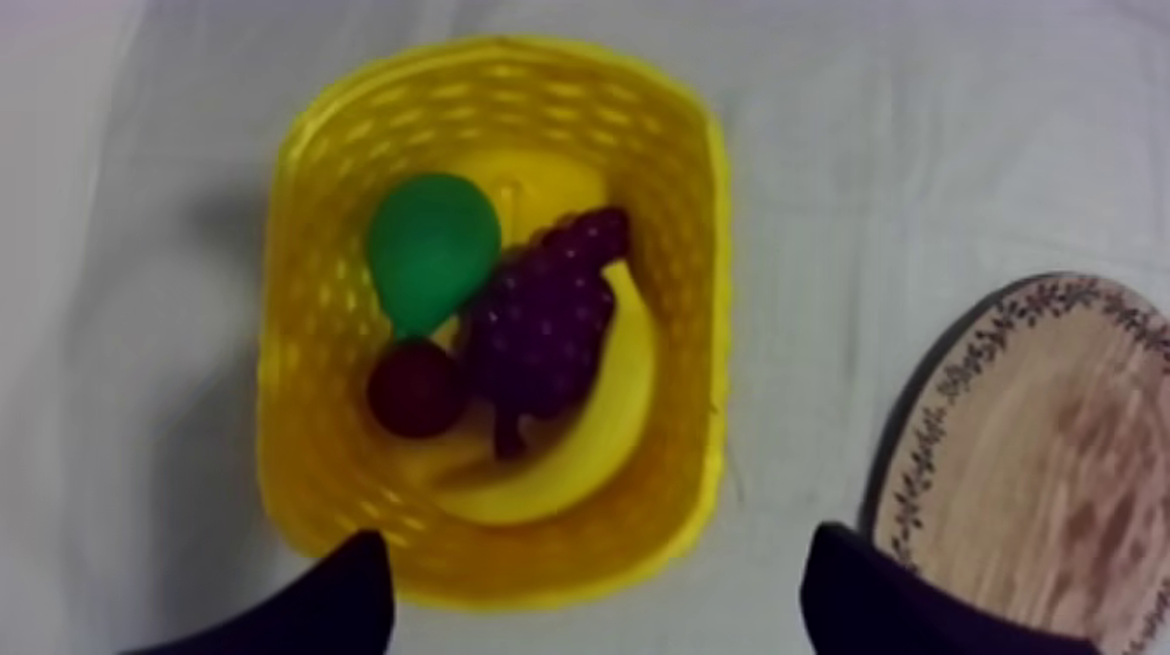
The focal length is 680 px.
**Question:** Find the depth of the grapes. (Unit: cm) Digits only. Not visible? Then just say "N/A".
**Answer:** 31.7

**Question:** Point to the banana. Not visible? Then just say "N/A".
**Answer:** [631, 375]

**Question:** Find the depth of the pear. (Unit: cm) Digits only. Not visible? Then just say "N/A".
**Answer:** 30.4

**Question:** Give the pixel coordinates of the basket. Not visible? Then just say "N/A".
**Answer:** [700, 262]

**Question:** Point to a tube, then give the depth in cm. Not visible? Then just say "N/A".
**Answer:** N/A

